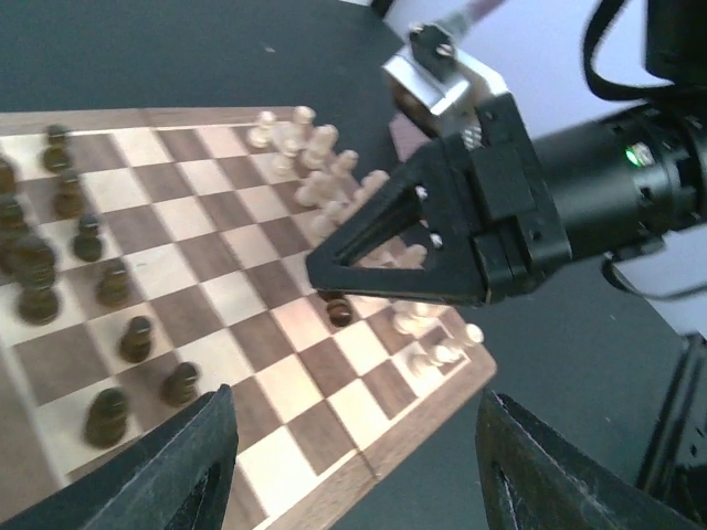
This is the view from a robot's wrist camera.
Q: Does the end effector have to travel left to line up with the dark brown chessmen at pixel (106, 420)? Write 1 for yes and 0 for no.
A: 1
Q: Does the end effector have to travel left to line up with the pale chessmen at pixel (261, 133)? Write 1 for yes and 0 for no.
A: 1
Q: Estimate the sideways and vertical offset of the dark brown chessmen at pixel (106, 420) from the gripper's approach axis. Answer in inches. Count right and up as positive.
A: (-3.6, -1.9)
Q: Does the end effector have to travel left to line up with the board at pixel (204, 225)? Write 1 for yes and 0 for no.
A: 1
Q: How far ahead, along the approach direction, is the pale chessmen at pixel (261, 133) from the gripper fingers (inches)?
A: 10.9
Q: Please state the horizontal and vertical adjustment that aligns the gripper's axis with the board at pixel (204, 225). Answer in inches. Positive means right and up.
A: (-3.8, -0.8)
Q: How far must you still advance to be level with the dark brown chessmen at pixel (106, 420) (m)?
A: 0.045
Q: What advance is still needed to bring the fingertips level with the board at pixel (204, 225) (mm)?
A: 181
